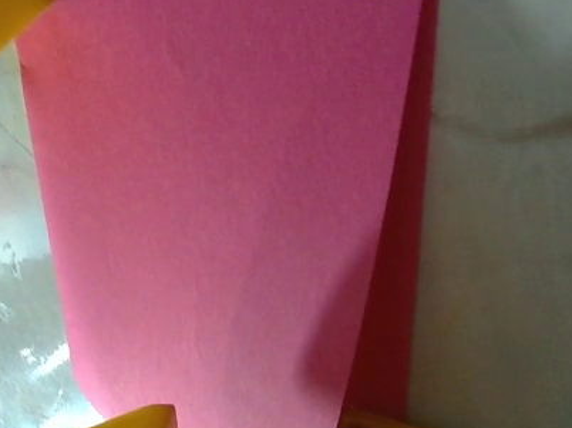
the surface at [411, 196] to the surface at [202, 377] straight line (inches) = 2.6
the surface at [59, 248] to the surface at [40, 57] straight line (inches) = 2.0
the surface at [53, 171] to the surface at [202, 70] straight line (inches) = 2.4
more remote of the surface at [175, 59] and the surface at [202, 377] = surface at [202, 377]
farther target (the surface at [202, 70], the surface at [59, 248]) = surface at [59, 248]
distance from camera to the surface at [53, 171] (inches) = 5.0
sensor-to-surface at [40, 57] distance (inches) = 4.5
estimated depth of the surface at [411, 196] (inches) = 2.8
